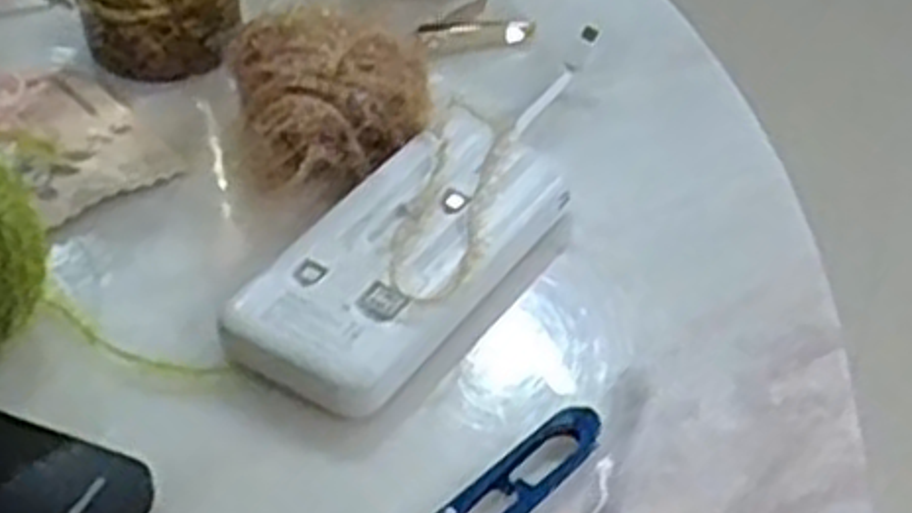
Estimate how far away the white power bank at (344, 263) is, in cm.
46.1
